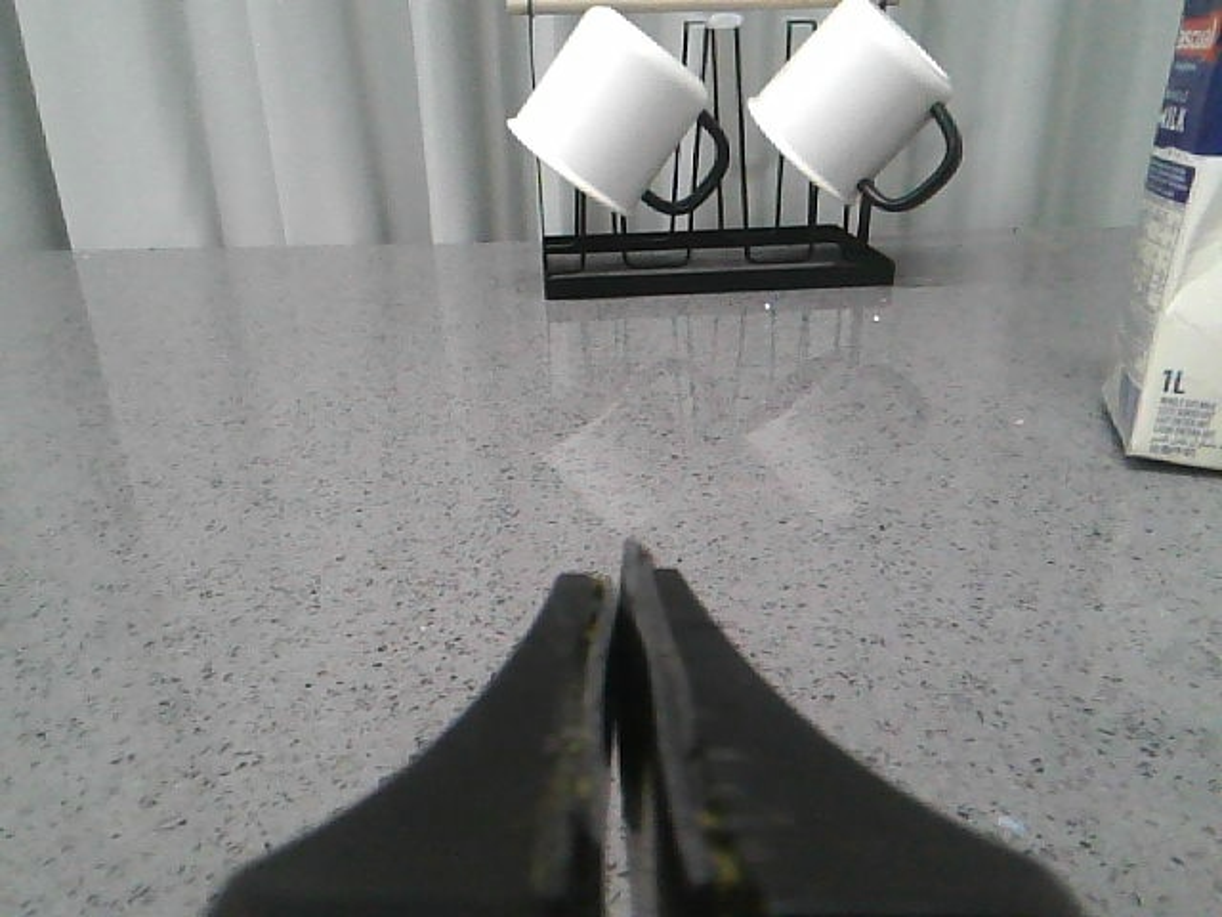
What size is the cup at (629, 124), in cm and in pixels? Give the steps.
Actual size ≈ 12.2 cm
Endpoints: (551, 65), (714, 188)
Apparent size = sqrt((714 - 551)^2 + (188 - 65)^2) = 204 px
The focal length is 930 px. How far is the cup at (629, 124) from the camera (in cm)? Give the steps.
Distance from the camera = focal length * actual size / apparent size = 930 * 12.2 / 204 = 55.6 cm
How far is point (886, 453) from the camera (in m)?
0.371
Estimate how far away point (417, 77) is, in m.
0.724
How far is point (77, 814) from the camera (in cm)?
21.0
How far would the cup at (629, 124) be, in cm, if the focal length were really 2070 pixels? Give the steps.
Distance from the camera = focal length * actual size / apparent size = 2070 * 12.2 / 204 = 123.8 cm
